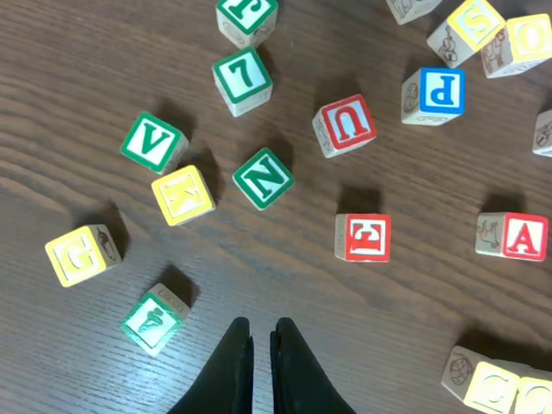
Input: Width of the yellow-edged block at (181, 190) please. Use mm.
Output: 31 mm
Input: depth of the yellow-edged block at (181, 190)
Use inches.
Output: 9.2 in
